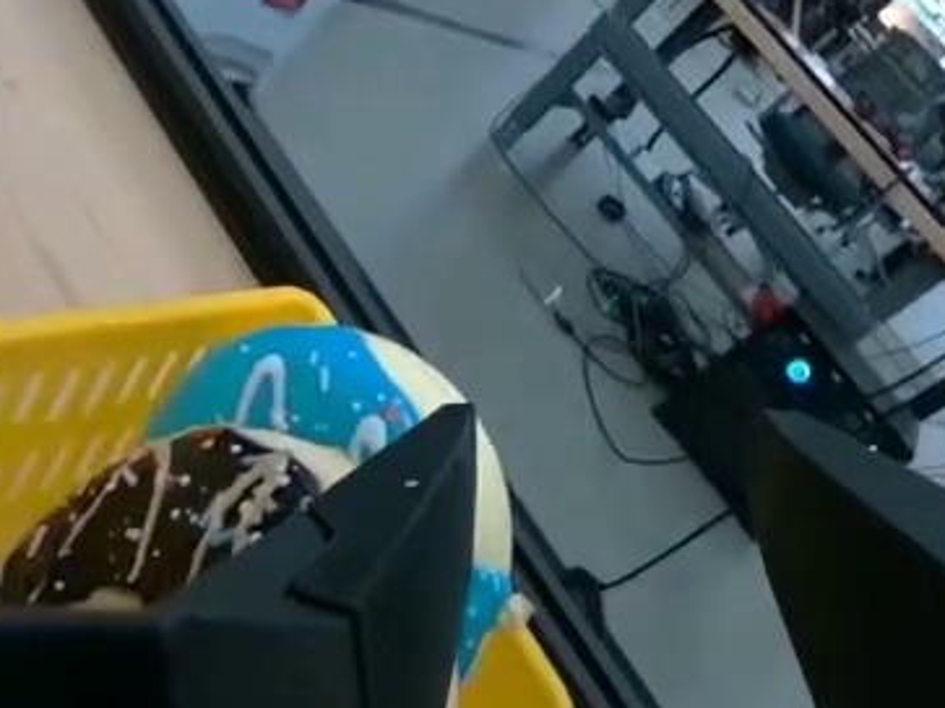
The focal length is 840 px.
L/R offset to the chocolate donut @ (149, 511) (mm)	left by 63
